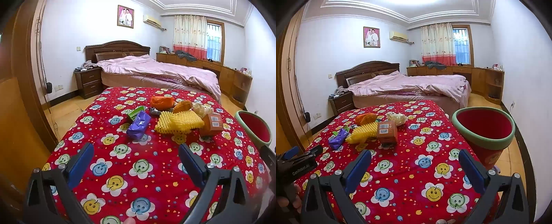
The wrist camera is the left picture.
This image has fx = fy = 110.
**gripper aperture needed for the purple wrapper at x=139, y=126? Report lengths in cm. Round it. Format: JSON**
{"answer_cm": 4}

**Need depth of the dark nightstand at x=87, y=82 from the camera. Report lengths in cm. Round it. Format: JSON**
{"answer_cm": 167}

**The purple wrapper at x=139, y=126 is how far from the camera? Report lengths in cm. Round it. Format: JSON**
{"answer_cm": 24}

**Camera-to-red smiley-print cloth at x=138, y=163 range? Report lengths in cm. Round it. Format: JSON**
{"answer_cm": 18}

